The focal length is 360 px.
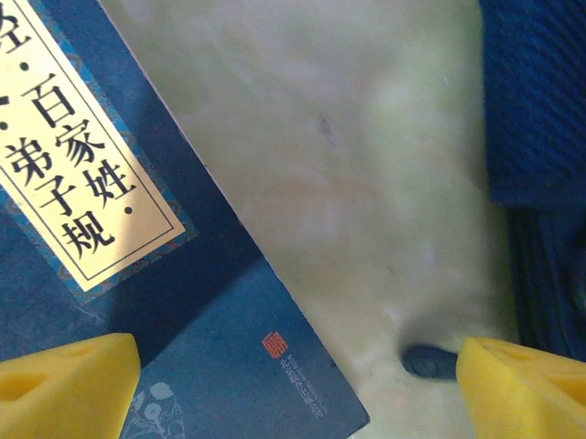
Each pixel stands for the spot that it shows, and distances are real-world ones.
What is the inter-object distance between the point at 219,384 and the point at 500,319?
0.333 feet

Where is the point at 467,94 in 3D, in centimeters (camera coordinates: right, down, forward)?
(6.0, -4.3, 12.3)

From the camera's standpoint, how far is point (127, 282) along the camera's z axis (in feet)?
0.306

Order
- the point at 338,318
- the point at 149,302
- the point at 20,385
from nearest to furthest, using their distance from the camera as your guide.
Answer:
1. the point at 20,385
2. the point at 149,302
3. the point at 338,318

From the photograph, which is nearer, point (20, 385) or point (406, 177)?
point (20, 385)

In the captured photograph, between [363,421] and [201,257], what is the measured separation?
7.6 cm

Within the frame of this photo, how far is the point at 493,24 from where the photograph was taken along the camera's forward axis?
0.115 m

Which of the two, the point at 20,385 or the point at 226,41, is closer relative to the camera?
the point at 20,385

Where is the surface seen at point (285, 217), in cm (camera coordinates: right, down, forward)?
(-0.2, -0.1, 11.1)

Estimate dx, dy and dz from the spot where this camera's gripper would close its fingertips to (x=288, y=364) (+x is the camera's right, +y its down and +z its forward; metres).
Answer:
(-0.002, 0.014, 0.012)

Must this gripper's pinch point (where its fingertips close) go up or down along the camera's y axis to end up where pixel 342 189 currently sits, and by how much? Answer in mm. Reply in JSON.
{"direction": "up", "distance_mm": 39}

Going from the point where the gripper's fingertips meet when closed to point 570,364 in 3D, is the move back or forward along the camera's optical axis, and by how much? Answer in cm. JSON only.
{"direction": "back", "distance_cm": 2.2}

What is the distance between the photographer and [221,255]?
0.325 feet

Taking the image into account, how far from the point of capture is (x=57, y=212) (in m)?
0.088

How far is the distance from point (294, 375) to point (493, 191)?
8.6 centimetres

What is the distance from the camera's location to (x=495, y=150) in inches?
4.54

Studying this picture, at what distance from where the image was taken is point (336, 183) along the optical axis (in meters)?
0.114

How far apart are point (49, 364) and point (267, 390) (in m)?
0.058

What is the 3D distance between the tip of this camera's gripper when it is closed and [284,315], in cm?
1.1

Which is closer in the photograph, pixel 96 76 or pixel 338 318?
pixel 96 76

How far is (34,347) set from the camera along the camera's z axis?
0.090 m

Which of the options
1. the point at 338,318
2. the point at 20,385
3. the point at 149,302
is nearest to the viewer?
the point at 20,385

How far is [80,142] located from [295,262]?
67 millimetres

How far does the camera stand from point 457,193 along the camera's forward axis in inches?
4.88

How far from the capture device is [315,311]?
0.114 meters

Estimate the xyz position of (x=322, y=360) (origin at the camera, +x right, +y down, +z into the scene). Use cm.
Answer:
(0.9, 4.3, 11.0)

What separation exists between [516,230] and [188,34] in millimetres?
118
